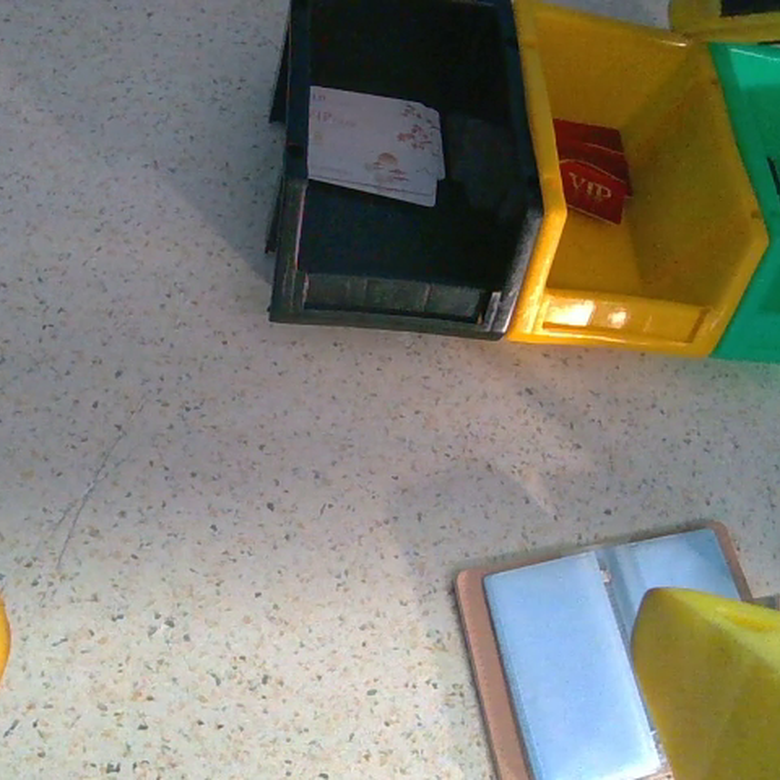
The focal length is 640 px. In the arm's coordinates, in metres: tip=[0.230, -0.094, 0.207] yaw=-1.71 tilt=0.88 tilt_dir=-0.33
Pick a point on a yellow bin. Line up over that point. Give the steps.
Yellow bin: at (657, 283)
Where the gripper would land: (216, 636)
Offset right in the image ≈ 0.240 m
Offset up in the image ≈ 0.193 m
Image right, in the arm's axes = (cos(yaw), sin(yaw)) = (cos(-1.71), sin(-1.71)) = (-0.139, -0.990)
Image up, in the arm's axes = (-sin(yaw), cos(yaw)) = (0.990, -0.139)
Move = offset right × image right + offset up × image up = 0.240 × (-0.139, -0.990) + 0.193 × (0.990, -0.139) = (0.158, -0.264) m
Goal = tip + move = (0.230, -0.094) + (0.158, -0.264) = (0.388, -0.358) m
Length of the move = √(0.158² + (-0.264)²) = 0.308 m
Lined up before moving (within 0.02 m)? 0.308 ≥ 0.02, so no
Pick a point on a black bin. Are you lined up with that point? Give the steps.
Black bin: at (408, 52)
Where the gripper would land: (216, 636)
Offset right in the image ≈ 0.085 m
Offset up in the image ≈ 0.311 m
Image right, in the arm's axes = (cos(yaw), sin(yaw)) = (cos(-1.71), sin(-1.71)) = (-0.139, -0.990)
Image up, in the arm's axes = (-sin(yaw), cos(yaw)) = (0.990, -0.139)
Move = offset right × image right + offset up × image up = 0.085 × (-0.139, -0.990) + 0.311 × (0.990, -0.139) = (0.296, -0.127) m
Goal = tip + move = (0.230, -0.094) + (0.296, -0.127) = (0.526, -0.221) m
Length of the move = √(0.296² + (-0.127)²) = 0.322 m
Lined up (within 0.02 m)? 0.322 ≥ 0.02, so no
